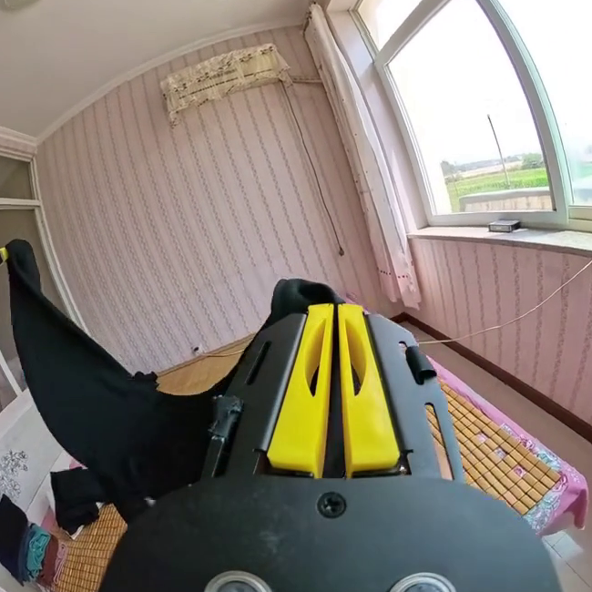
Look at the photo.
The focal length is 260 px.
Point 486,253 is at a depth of 3.3 feet.
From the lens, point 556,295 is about 2.2 feet away.
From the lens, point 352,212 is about 6.4 feet away.
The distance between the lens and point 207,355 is 6.2 feet.
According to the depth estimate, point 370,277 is 6.7 feet from the camera.
